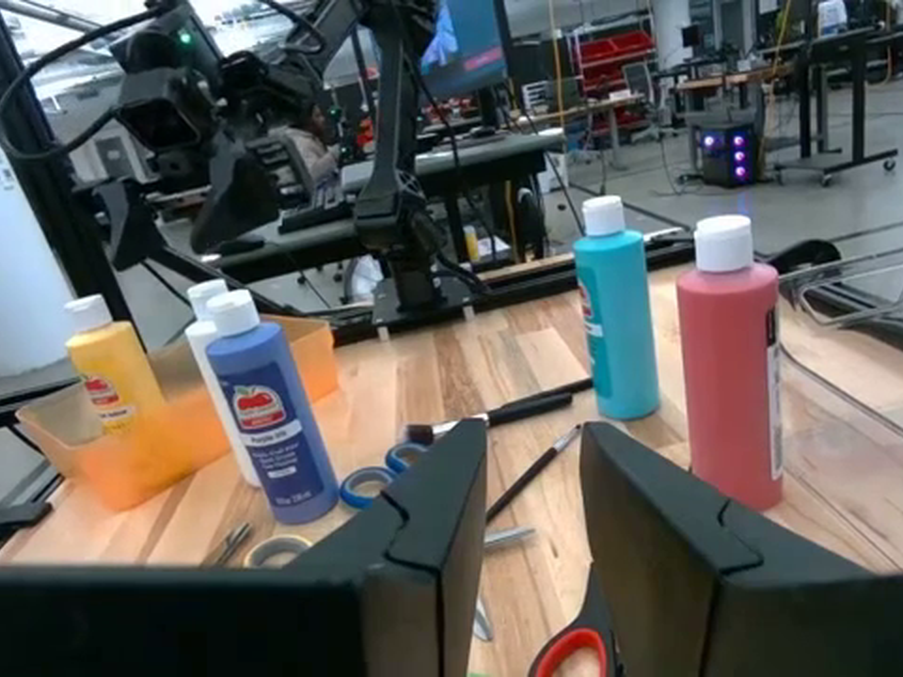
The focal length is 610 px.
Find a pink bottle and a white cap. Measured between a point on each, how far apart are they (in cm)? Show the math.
Pink bottle: pixel (730, 284), depth ≈ 29.8 cm
White cap: pixel (723, 232), depth ≈ 29.8 cm
Gap in the image plane ≈ 2.6 cm
Depth gap = 29.8 - 29.8 = 0.0 cm
Distance = √(gap in the image plane² + depth gap²) = √(2.6² + 0.0²) = 2.6 cm
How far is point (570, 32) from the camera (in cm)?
460.1
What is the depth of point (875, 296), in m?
0.524
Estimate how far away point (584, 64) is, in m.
4.701
